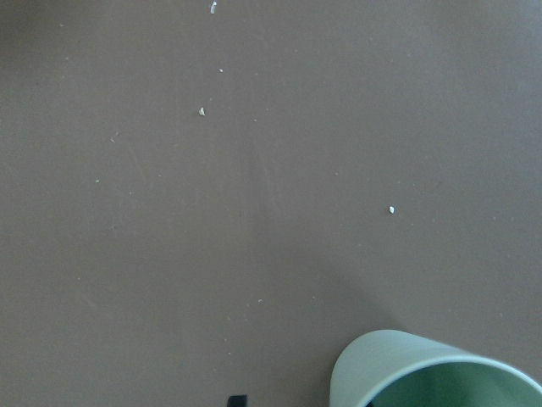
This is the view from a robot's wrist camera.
[INFO] camera range to the point at x=153, y=51: 21.8 centimetres.
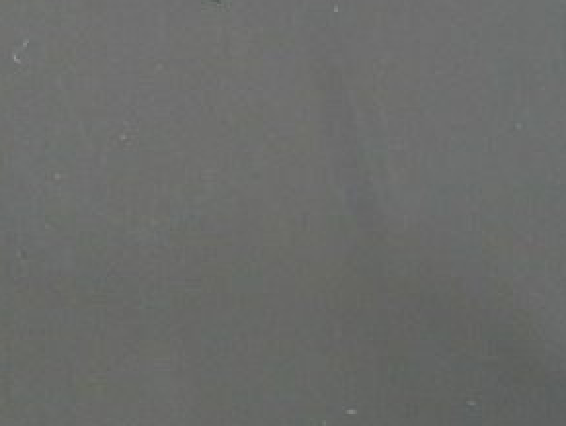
[INFO] camera range to the point at x=86, y=182: 22.7 centimetres.
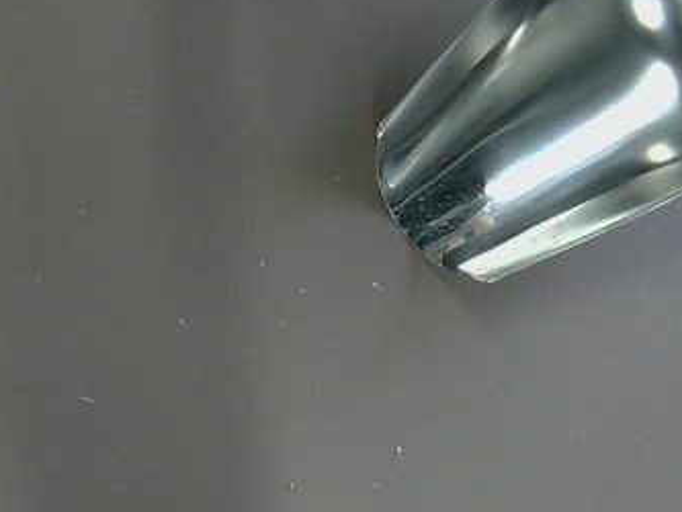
[INFO] camera range to the point at x=400, y=506: 35.5 centimetres.
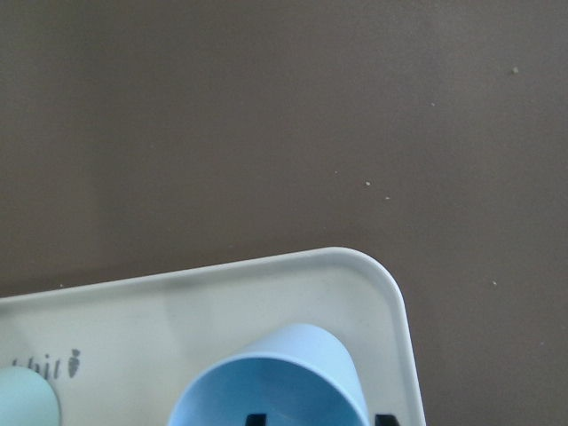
[INFO] camera range to the point at x=316, y=114: 23.1 centimetres.
